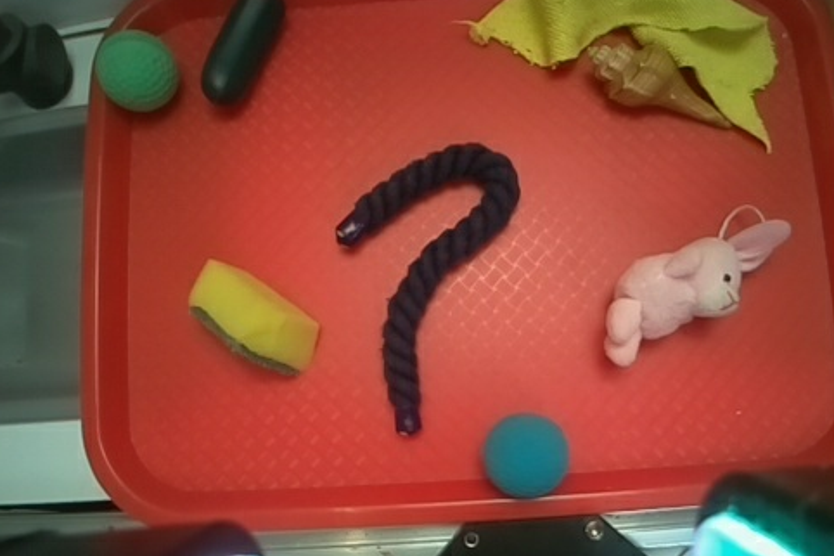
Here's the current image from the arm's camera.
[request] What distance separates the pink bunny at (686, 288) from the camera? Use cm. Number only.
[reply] 26.0
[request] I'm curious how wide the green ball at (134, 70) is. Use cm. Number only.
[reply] 4.1
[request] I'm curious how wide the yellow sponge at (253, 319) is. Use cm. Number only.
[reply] 3.4
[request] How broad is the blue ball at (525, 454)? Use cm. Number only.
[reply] 4.0
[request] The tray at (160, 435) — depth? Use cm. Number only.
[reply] 28.7
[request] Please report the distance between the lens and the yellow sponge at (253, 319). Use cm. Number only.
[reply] 26.2
